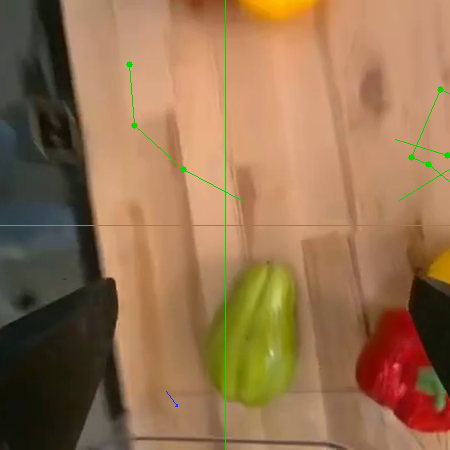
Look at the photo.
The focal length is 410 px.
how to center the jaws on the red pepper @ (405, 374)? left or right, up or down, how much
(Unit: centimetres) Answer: right: 8.9 cm; down: 10.7 cm
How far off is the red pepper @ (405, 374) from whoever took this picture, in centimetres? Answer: 23.5 cm
